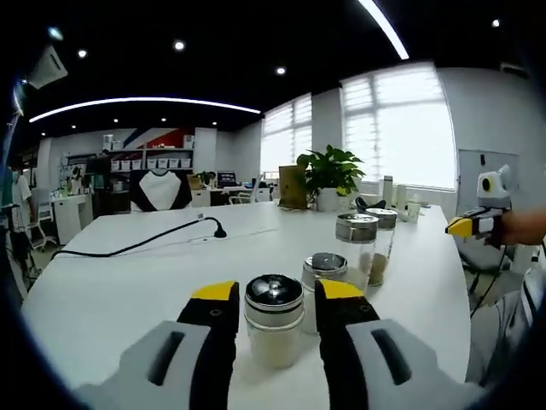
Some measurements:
From the camera's viewpoint, the farther of the potted plant at (332,176) and the short seasoning bottle at (274,328) is the potted plant.
The spot at pixel (199,195) and the spot at pixel (268,178) differ in depth, and the closer of them is the spot at pixel (199,195).
Along the camera's viewing axis, the spot at pixel (333,240) is 48 centimeters out.
The distance between the lens and the spot at pixel (229,259) is 36 centimeters.
The distance separating the potted plant at (332,176) and the short seasoning bottle at (274,328) is roughly 89 centimeters.
In the real scene, the spot at pixel (199,195) and the spot at pixel (361,102) are separated by 290 centimeters, point to point.
